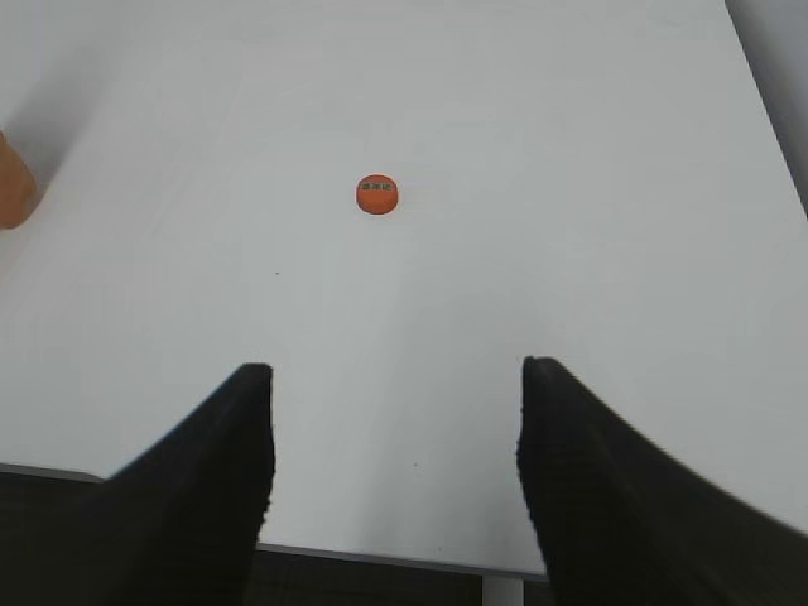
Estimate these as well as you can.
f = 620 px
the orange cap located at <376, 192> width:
27 millimetres
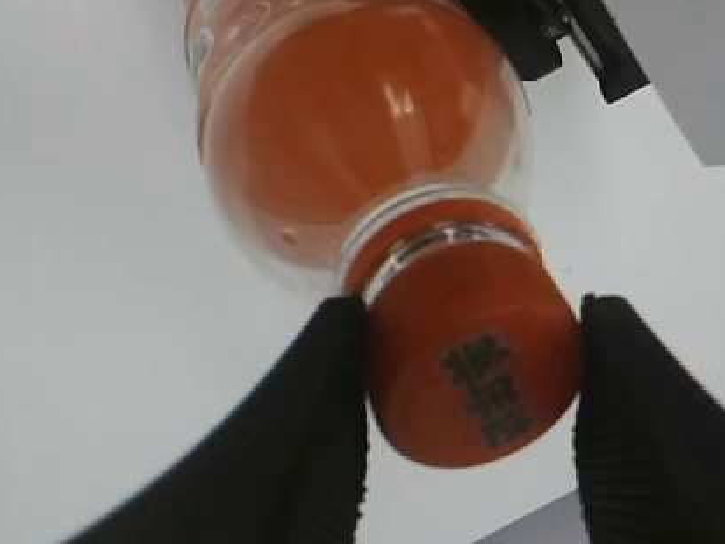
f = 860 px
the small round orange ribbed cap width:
27 millimetres
